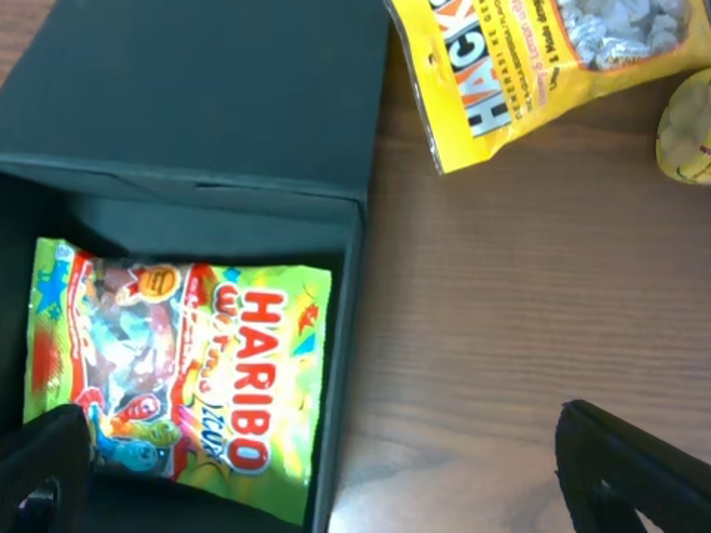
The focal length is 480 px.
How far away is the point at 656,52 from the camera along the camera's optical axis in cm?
26.2

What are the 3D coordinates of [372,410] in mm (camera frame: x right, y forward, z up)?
(10, 289, -86)

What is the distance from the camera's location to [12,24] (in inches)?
11.93

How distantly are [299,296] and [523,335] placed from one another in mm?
131

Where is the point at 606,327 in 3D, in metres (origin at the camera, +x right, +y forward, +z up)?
(0.142, 0.285, -0.035)

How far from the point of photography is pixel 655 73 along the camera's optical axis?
270 millimetres

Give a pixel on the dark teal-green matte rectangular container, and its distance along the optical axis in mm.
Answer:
(202, 89), 239 mm

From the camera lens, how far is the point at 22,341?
27.0 centimetres

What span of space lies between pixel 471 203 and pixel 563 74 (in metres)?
0.081

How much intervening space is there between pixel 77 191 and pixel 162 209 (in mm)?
53

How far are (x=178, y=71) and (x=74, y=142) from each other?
0.065 meters

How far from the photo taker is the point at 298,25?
26.0 centimetres

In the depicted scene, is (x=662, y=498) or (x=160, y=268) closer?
(x=662, y=498)

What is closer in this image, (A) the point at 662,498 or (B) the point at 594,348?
(A) the point at 662,498

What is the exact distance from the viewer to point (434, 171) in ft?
0.953

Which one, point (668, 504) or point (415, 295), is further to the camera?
point (415, 295)

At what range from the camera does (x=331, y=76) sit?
241 millimetres

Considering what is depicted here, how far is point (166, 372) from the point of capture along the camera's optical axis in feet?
0.886
